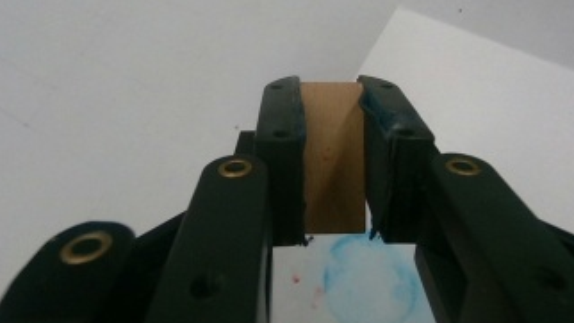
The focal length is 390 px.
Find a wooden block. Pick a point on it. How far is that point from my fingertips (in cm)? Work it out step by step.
Where the fingertips would meet: pixel (325, 119), depth ~ 10.8 cm
Wooden block: pixel (332, 154), depth ~ 10.2 cm
Ahead = object depth - fingertip depth = 10.2 - 10.8 = -0.6 cm
Right of the fingertips ~ 0.2 cm
Down from the fingertips ~ 0.9 cm
Straight-line distance = sqrt(ahead**2 + right**2 + down**2) = sqrt((-0.6)**2 + 0.2**2 + 0.9**2) = 1.1 cm
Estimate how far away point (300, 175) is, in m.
0.083
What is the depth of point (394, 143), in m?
0.082
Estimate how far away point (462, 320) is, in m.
0.064
